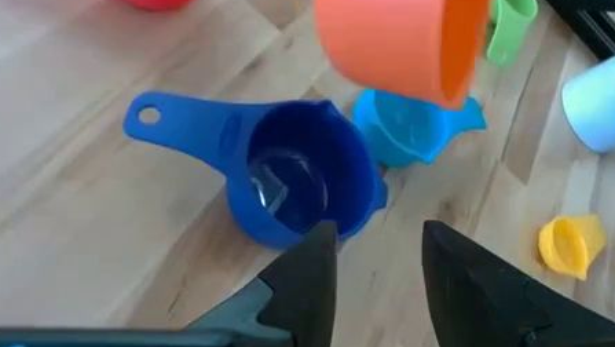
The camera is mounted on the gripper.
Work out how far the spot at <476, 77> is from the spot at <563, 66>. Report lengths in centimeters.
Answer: around 17.9 cm
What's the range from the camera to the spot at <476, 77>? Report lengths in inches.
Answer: around 17.4 in
